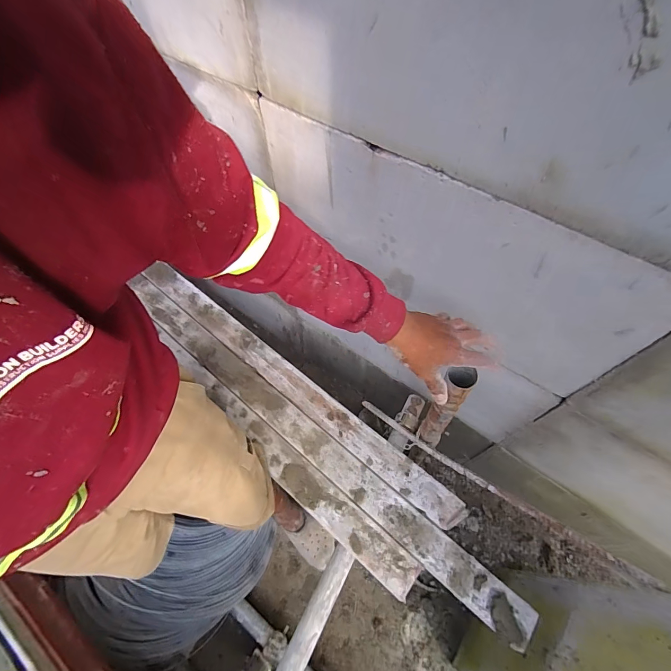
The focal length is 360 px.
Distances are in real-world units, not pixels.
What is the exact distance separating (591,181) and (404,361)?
30.7cm

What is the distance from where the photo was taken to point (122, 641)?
2.913 ft

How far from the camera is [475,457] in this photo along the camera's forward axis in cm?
112.0

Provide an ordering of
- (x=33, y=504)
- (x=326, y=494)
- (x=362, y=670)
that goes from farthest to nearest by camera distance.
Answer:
(x=362, y=670)
(x=326, y=494)
(x=33, y=504)

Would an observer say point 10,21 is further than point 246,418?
No

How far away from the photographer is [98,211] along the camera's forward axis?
0.175m

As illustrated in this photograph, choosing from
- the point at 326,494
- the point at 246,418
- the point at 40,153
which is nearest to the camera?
the point at 40,153

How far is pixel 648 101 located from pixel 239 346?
917 millimetres

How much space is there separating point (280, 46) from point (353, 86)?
0.483ft

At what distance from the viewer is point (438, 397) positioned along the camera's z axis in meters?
0.528

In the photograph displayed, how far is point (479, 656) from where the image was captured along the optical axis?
88.4cm

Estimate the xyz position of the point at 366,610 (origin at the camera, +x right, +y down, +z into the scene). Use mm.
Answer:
(95, 847, 1093)

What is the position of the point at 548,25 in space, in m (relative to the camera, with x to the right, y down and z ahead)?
(0.202, -0.294, 0.336)

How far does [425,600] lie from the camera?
109.4cm

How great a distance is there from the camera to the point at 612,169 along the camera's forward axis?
0.397m

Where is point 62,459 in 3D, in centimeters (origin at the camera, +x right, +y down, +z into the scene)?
(-18.4, 8.4, 24.0)

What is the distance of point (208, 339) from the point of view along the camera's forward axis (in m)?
1.019

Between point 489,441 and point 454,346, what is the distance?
67.7 cm

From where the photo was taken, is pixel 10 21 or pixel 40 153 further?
pixel 40 153

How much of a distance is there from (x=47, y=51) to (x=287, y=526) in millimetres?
1221

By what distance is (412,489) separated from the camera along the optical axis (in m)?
0.810

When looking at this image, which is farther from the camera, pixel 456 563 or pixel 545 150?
pixel 456 563

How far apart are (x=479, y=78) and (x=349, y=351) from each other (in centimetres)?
86.9
